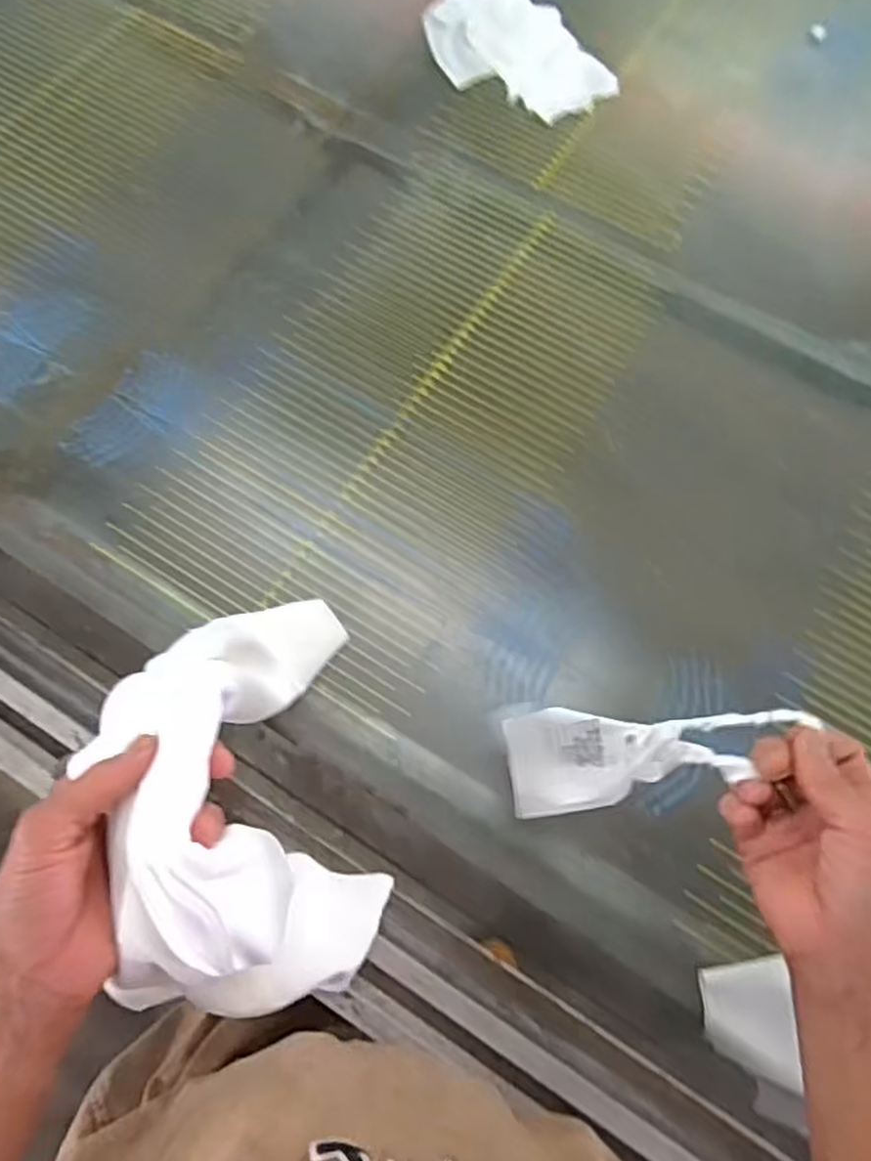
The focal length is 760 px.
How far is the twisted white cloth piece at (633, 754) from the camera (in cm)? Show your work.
Edges: (508, 766), (824, 727)
Actual size ≈ 19.5 cm
Size in pixels = sqrt((824 - 508)^2 + (766 - 727)^2) = 318 px
Depth = focal length * actual size / size in pixels = 760 * 19.5 / 318 = 46.6 cm
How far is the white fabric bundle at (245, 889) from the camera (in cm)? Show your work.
Edges: (193, 630), (264, 1015)
Actual size ≈ 22.3 cm
Size in pixels = sqrt((264 - 193)^2 + (1015 - 630)^2) = 391 px
Depth = focal length * actual size / size in pixels = 760 * 22.3 / 391 = 43.3 cm
